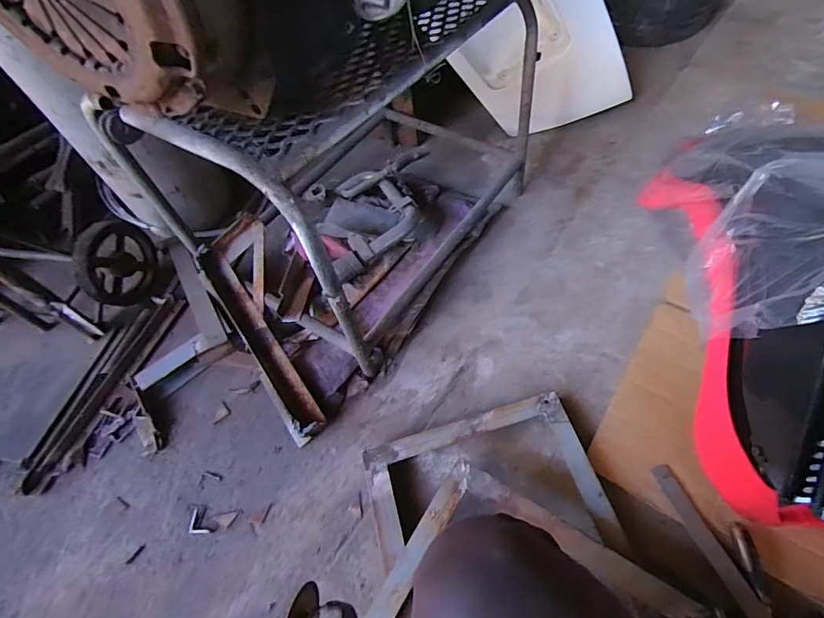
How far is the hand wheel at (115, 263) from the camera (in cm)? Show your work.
Endpoints: (72, 261), (159, 261)
Real size ≈ 19.1 cm
Apparent size = 159 − 72 = 87 px
Focal length ≈ 440 px
Depth = focal length × real size ÷ apparent size = 440 × 19.1 ÷ 87 = 96.6 cm
